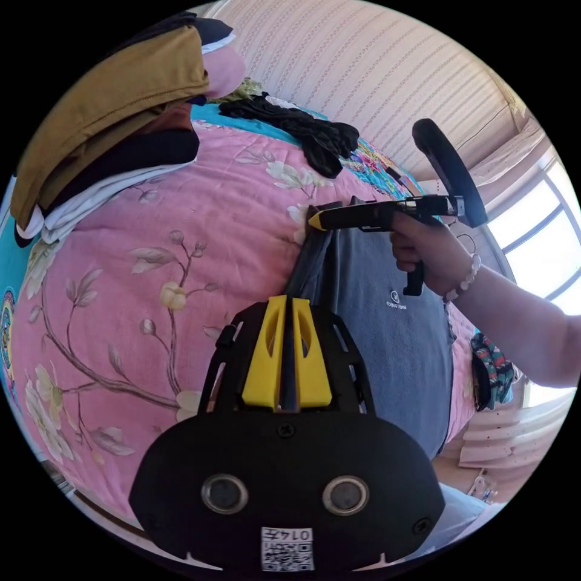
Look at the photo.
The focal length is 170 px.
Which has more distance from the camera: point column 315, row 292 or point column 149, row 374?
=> Out of point column 149, row 374 and point column 315, row 292, the one further from the camera is point column 315, row 292.
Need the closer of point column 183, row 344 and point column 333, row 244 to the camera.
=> Between point column 183, row 344 and point column 333, row 244, the one that comes first in depth is point column 183, row 344.
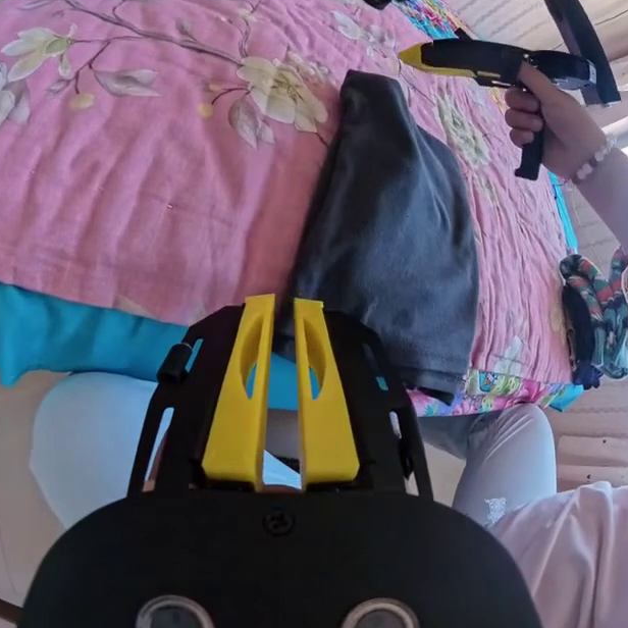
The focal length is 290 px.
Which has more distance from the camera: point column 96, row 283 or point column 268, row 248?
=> Out of point column 268, row 248 and point column 96, row 283, the one further from the camera is point column 268, row 248.
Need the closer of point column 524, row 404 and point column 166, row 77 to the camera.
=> Between point column 524, row 404 and point column 166, row 77, the one that comes first in depth is point column 166, row 77.
